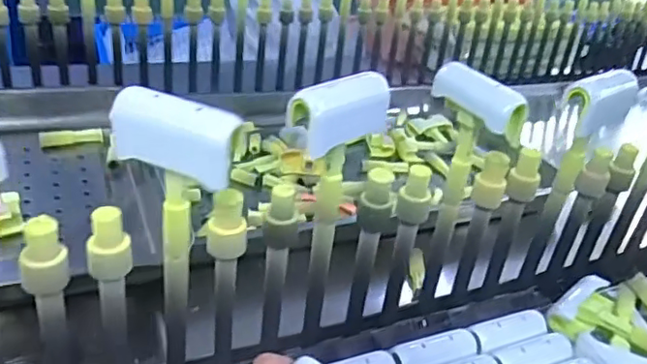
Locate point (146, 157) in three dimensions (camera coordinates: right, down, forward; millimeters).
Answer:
(-102, -14, 341)

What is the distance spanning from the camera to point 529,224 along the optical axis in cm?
55.0

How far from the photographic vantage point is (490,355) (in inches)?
19.70

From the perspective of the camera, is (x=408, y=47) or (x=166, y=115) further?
(x=408, y=47)

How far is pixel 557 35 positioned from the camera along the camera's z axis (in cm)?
123.4

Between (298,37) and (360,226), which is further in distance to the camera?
(298,37)

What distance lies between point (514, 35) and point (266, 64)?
0.530 meters

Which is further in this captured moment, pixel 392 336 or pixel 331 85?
pixel 392 336

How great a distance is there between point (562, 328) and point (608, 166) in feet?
0.529

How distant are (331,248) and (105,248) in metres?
0.167

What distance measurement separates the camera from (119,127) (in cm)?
34.0

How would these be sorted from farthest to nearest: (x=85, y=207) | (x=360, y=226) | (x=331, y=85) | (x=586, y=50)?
(x=586, y=50) > (x=85, y=207) > (x=360, y=226) > (x=331, y=85)

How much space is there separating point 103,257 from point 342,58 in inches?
30.11

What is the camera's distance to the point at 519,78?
1.265 meters

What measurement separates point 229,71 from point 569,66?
753mm

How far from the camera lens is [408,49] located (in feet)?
3.705

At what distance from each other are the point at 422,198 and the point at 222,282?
0.545ft

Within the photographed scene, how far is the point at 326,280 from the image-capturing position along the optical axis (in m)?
0.472

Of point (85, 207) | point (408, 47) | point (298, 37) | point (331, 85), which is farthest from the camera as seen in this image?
point (408, 47)

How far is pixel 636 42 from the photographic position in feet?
4.403

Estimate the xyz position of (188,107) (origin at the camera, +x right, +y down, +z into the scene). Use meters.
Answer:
(-0.076, -0.042, 0.333)

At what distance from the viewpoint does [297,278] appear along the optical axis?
1.513 ft

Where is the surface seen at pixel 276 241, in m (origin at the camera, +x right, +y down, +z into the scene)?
(-0.034, 0.043, 0.425)
